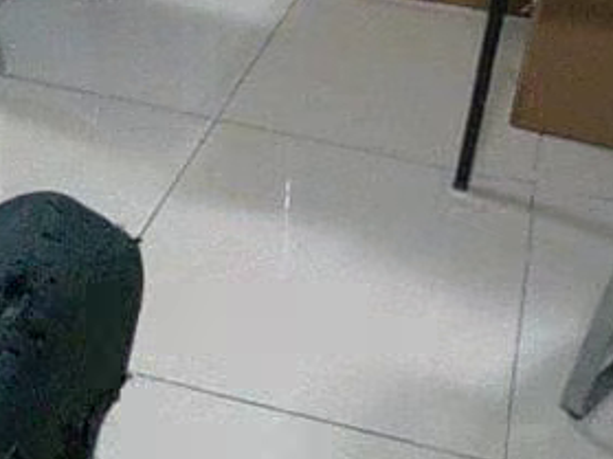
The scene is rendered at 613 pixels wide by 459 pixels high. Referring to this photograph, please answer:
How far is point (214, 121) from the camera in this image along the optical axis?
1.430 meters

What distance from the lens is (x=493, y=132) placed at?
1.434 metres

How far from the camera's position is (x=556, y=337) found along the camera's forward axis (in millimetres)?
1115

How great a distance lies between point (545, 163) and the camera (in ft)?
4.509

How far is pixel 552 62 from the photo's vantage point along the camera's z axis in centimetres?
135.4

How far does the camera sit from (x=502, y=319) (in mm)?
1135
